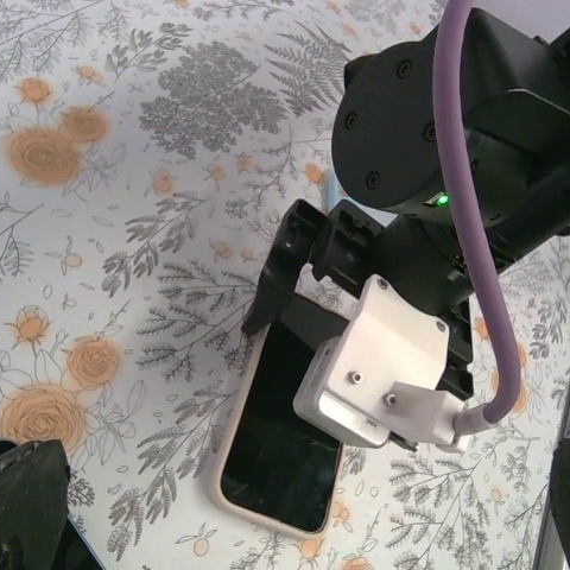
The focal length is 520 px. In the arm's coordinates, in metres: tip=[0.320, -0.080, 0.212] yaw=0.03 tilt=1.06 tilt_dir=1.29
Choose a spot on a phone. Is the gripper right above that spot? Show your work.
Phone: at (276, 466)
Going straight down, the gripper lands at: (116, 546)
Gap right in the image: about 0.082 m
Gap up in the image: about 0.045 m
Image right, in the arm's axes = (cos(yaw), sin(yaw)) = (cos(0.03), sin(0.03)) = (1.000, 0.030)
Image up, in the arm's axes = (-sin(yaw), cos(yaw)) = (-0.030, 1.000)
Move = gap right * image right + gap up * image up = 0.082 * (1.000, 0.030) + 0.045 * (-0.030, 1.000) = (0.081, 0.047) m
Target = tip + move = (0.320, -0.080) + (0.081, 0.047) = (0.401, -0.033) m
Length of the move = sqrt(0.081^2 + 0.047^2) = 0.094 m
Lined up (within 0.02 m)? 0.094 >= 0.02, so no
